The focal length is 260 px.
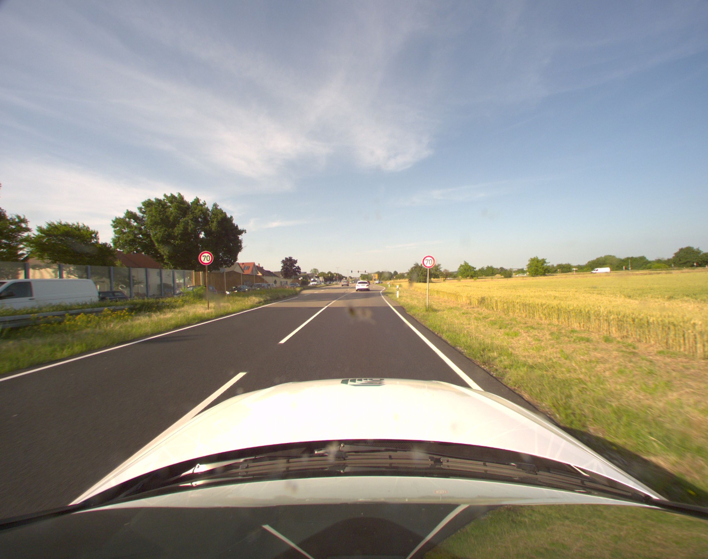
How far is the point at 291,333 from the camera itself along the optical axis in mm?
7540

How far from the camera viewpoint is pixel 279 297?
1967 cm

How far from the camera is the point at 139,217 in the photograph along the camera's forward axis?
36755 millimetres

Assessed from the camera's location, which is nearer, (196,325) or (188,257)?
(196,325)

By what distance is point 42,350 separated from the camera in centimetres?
553

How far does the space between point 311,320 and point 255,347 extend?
13.7 feet

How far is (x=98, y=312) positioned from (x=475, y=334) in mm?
12192

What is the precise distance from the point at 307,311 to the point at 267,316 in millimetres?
2241

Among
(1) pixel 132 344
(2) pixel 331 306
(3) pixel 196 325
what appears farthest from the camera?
(2) pixel 331 306

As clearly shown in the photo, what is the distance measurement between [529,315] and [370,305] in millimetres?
8236

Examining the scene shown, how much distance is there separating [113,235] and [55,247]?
1572 cm

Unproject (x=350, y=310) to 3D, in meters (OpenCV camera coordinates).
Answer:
(-0.42, 1.64, 13.62)

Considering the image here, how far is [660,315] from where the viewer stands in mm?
6357

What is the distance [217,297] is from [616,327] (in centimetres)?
1869

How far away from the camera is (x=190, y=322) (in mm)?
9569

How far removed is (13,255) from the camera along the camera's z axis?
2068 cm

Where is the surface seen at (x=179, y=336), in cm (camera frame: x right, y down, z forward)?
(-503, 162, 742)

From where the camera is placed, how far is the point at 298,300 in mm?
19982

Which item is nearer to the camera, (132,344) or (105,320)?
(132,344)

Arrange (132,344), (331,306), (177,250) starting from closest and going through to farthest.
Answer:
1. (132,344)
2. (331,306)
3. (177,250)

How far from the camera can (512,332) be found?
22.7ft

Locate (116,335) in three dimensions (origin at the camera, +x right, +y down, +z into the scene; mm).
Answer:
(-6383, 1504, 6963)

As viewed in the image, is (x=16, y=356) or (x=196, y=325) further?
(x=196, y=325)
